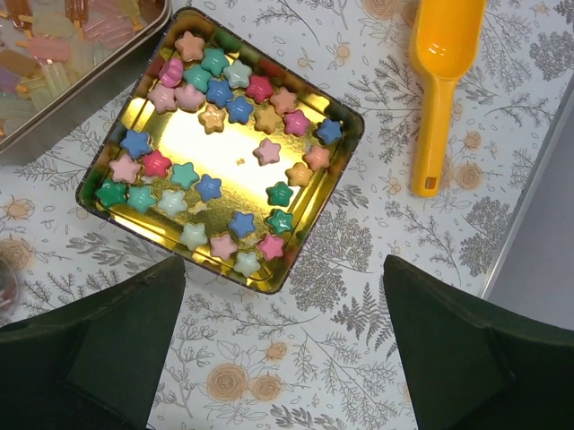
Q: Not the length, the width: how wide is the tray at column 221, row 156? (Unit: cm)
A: 17.3 centimetres
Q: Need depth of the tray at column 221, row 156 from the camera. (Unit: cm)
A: 31.8 centimetres
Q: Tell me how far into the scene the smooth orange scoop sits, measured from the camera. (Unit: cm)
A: 32.9 centimetres
